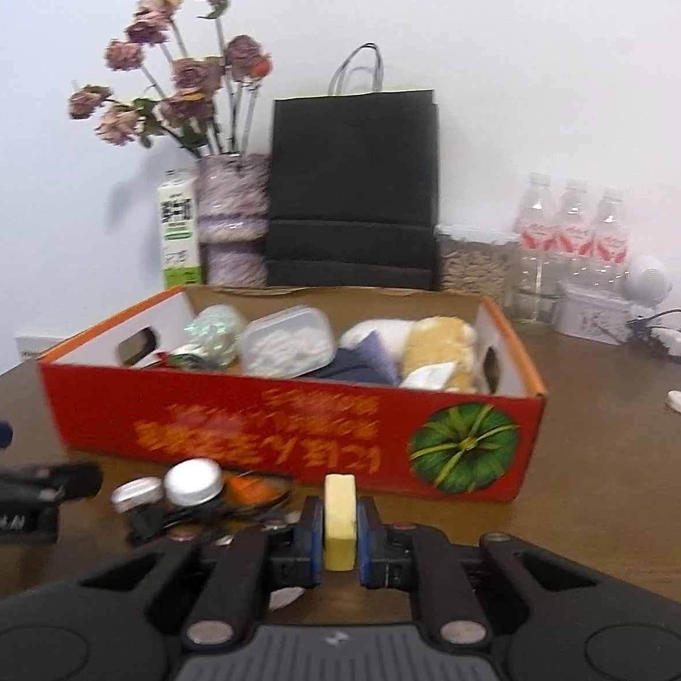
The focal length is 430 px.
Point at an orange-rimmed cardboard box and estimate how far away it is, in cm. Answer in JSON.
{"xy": [429, 445], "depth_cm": 22.8}
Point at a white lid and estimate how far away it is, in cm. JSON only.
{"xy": [142, 491], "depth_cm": 22.3}
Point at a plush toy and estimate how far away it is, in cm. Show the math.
Position in the image: (435, 340)
Endpoints: (403, 354), (474, 354)
Size in pixels = 474 − 403 = 71 px
True size ≈ 5.6 cm
Depth = focal length × true size / size in pixels = 430 × 5.6 / 71 = 33.9 cm
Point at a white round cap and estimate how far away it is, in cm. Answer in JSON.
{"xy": [194, 481], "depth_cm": 23.1}
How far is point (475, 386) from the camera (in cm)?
33.0
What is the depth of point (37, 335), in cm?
107.2
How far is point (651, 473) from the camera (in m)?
0.259
